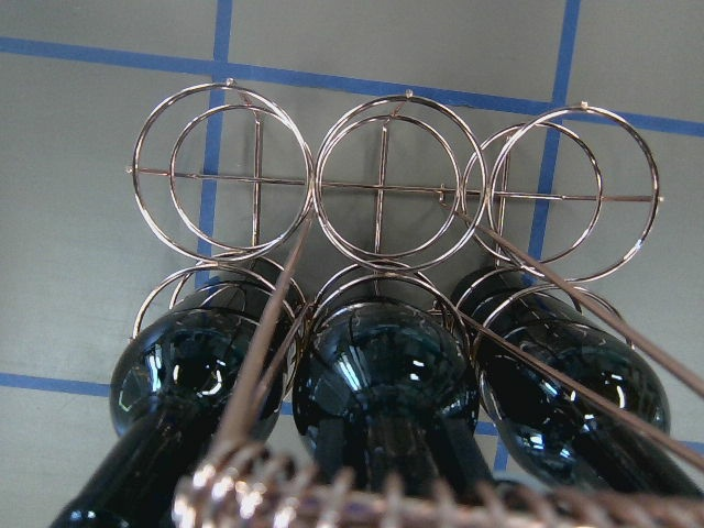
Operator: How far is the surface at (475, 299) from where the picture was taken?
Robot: 31 cm
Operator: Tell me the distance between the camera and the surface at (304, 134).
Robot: 36 cm
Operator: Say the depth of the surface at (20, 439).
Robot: 38 cm
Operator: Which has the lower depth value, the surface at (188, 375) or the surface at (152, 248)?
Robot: the surface at (188, 375)
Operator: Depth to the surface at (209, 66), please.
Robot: 35 cm
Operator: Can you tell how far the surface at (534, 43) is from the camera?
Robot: 35 cm
